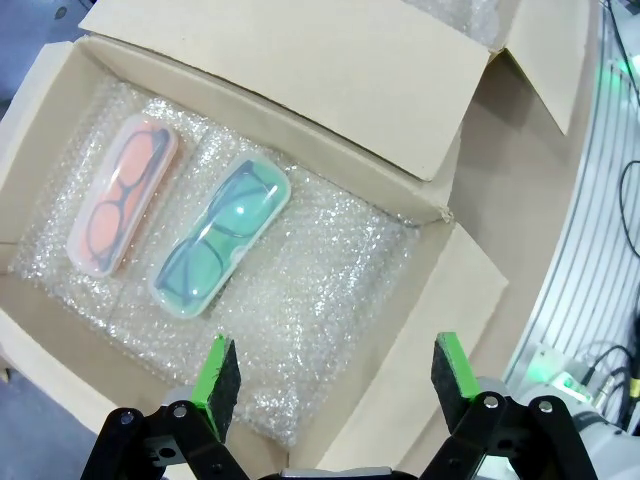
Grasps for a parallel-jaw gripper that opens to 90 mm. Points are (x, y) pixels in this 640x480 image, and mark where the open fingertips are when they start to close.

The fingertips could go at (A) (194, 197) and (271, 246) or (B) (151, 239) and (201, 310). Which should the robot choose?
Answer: A

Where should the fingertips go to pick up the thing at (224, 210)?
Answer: [[189, 213], [253, 265]]

